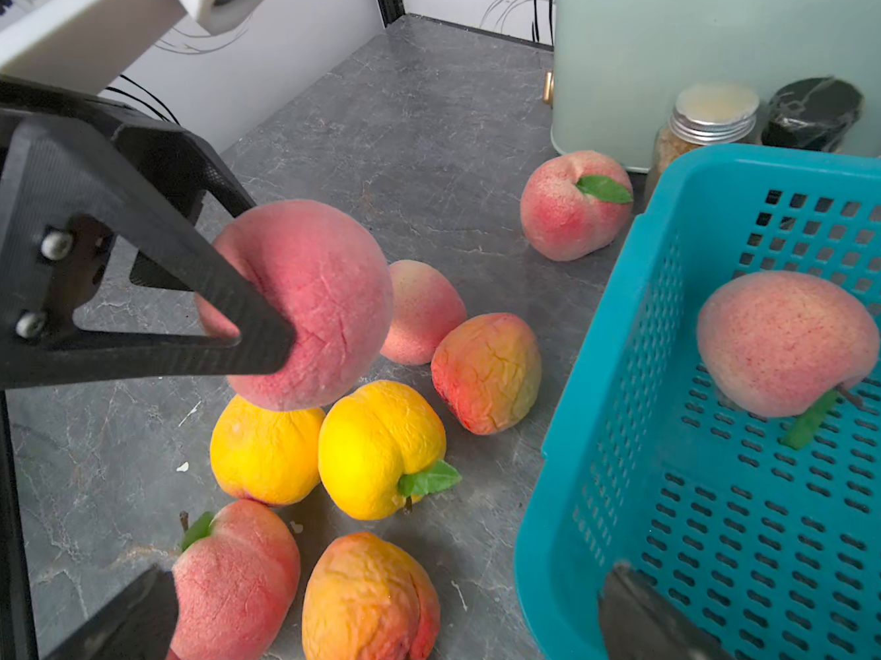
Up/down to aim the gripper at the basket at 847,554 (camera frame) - Down.
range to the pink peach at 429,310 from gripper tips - 21.4 centimeters.
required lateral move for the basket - Right.
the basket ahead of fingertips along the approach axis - 8.1 centimeters.
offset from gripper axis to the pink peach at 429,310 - 2.6 centimeters right and 6.0 centimeters down.
